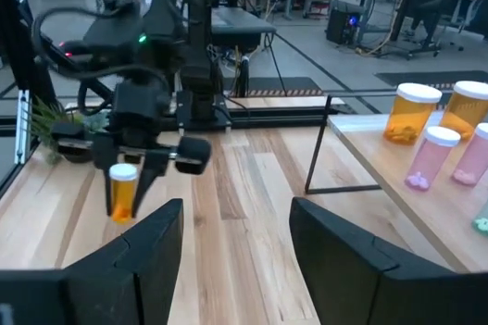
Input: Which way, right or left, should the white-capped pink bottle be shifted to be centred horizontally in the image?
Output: left
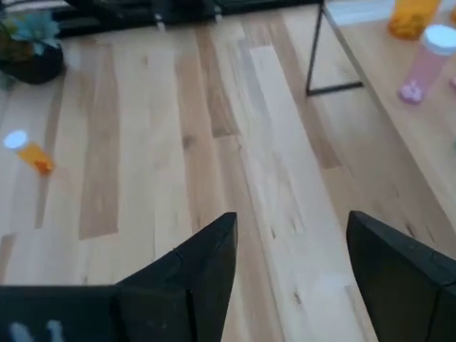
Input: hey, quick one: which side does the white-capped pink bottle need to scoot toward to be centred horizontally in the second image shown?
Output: left
